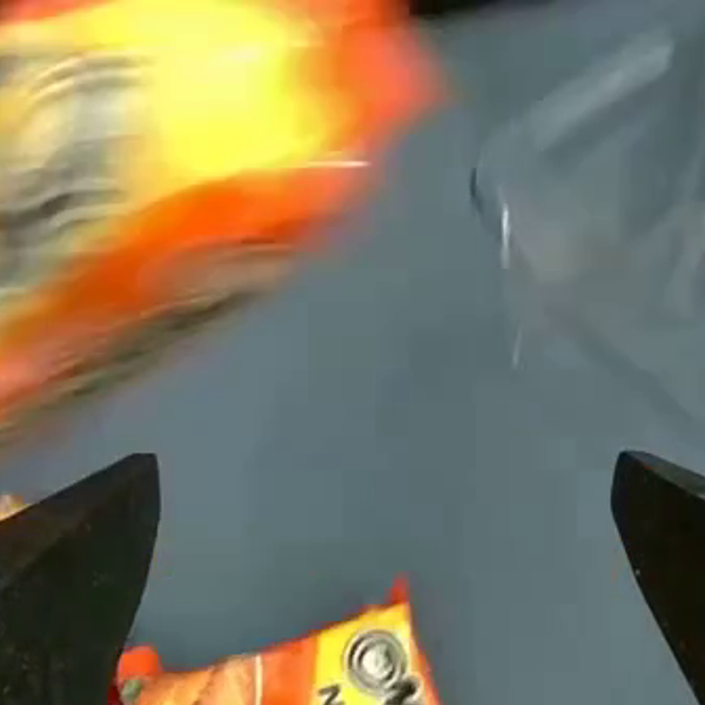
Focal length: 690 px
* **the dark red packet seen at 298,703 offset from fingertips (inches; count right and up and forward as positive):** (-0.9, -5.1, 3.1)
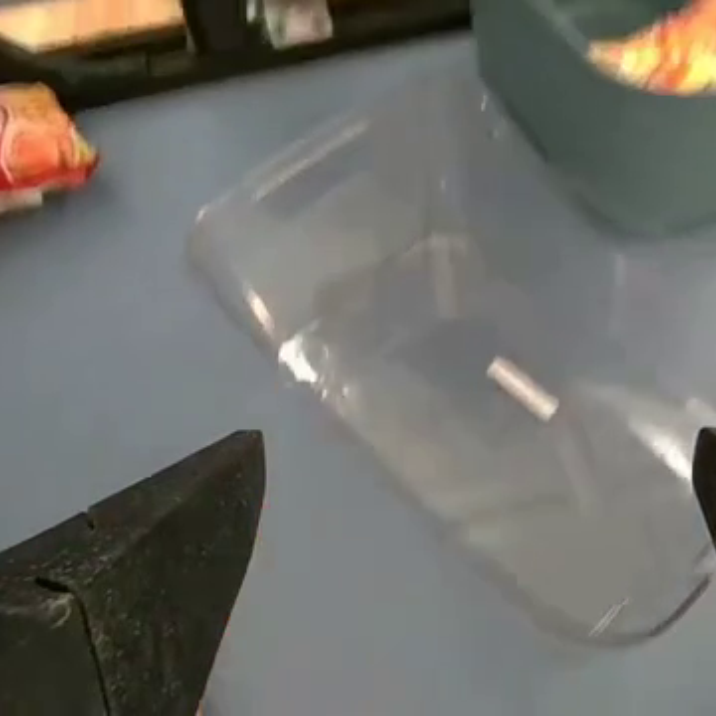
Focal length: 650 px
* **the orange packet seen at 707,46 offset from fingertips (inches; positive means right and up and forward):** (5.8, 3.6, 12.5)
